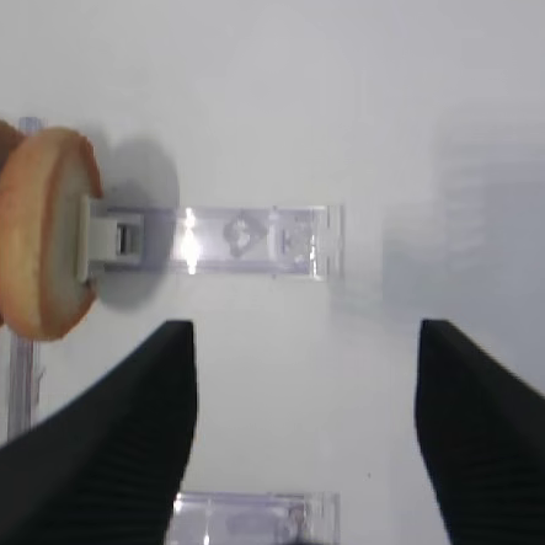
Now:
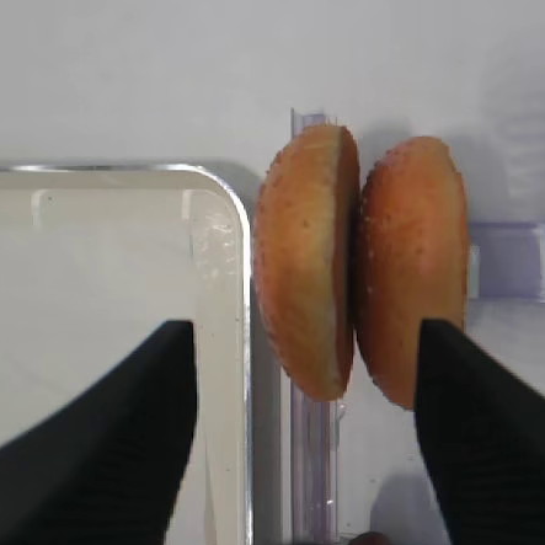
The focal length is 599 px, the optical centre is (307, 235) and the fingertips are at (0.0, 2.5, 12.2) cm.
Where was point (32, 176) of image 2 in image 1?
out of view
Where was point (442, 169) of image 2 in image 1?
[46, 146]
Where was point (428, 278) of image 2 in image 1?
[15, 223]
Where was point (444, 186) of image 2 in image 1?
[42, 157]
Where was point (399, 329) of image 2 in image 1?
out of view
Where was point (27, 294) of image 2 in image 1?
out of view
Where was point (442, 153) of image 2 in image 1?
[56, 137]
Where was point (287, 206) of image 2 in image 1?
out of view
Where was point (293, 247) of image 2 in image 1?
out of view
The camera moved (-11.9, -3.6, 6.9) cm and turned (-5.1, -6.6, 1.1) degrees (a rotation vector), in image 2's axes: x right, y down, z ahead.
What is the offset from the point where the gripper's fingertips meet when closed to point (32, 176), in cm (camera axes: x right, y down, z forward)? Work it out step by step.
In image 1: out of view, so can't triangulate
Estimated depth ≈ 28.7 cm
Right of the camera ≈ -13.0 cm
Down from the camera ≈ -2.8 cm
Offset = (right, down, depth) - fingertips = (-13.0, -2.8, 28.7) - (0.0, 2.5, 12.2) = (-13.0, -5.3, 16.5) cm
If I closed now, would that point be between the fingertips? no
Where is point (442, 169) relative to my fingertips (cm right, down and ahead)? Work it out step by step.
In image 1: (46, 146)
Lens distortion: small
Corrected for the turn = (46, 146) rotated by (5.1, 6.6, -1.1) degrees = (119, 100)
Parallax in x = 119 - 442 = -323 px
Pixels from centre = 119 - 307 = -188 px
Depth = (focal length × move right - pixels from centre × move ahead) / parallax = (599 × (-11.9) - (-188) × 6.9) / (-323) = (-7128.1 - (-1297.2)) / (-323) = -5830.9 / (-323) = 18.1 cm
Right of the camera = (x - centre x) × depth / focal length = (442 - 307) × 18.1 / 599 = 4.1 cm
Down from the camera = (y - centre y) × depth / focal length = (169 - 235) × 18.1 / 599 = -2.0 cm
Offset = (right, down, depth) - fingertips = (4.1, -2.0, 18.1) - (0.0, 2.5, 12.2) = (4.1, -4.5, 5.9) cm
If I closed now, would that point be between the fingertips? no
